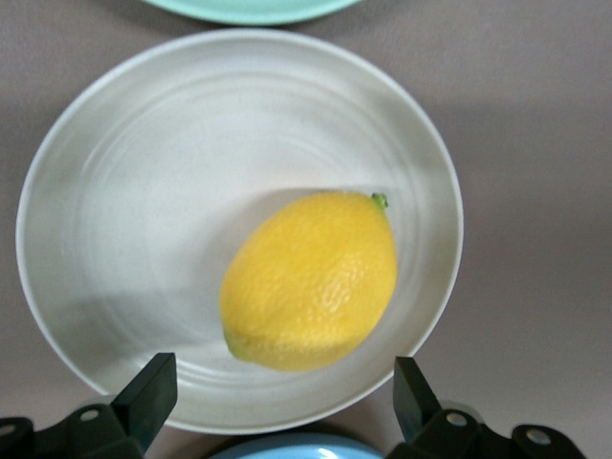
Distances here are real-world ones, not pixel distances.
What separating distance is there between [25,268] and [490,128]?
22.1 centimetres

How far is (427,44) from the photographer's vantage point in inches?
6.50

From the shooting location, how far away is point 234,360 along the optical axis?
0.20m

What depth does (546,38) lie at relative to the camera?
0.573 feet

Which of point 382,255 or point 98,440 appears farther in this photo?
point 382,255

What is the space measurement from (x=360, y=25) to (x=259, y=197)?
0.09 meters

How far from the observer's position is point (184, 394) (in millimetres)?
190

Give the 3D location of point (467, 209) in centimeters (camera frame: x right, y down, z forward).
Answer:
(8.6, -1.3, 20.1)

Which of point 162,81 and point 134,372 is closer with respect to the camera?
point 162,81

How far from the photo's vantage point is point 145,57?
0.13 metres

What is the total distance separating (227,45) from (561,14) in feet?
0.51

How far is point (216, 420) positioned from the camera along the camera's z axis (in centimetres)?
19.2

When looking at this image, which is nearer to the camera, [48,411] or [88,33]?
[88,33]

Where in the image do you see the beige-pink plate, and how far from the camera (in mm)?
(134, 191), 164 mm

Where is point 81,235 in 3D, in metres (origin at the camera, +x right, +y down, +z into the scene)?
(-0.100, 0.001, 0.162)

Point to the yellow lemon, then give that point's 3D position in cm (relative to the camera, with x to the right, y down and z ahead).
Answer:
(311, 278), at (0.1, 1.7, 14.3)

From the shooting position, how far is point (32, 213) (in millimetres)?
147

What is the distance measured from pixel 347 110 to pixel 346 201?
0.134 ft

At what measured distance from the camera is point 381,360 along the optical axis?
0.20 metres
